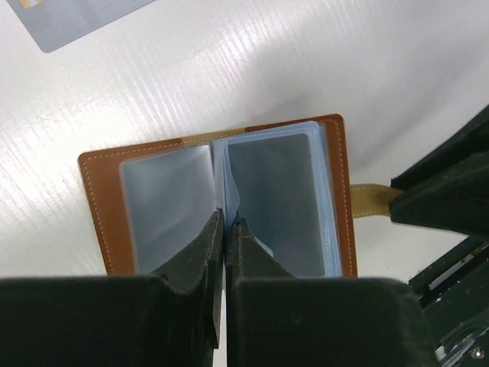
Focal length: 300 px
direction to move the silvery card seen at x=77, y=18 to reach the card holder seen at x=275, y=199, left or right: right
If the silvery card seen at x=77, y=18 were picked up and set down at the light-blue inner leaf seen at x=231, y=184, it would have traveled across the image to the right.
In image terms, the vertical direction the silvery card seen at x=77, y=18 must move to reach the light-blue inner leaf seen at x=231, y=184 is down.
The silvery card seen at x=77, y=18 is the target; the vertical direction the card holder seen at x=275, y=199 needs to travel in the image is up.
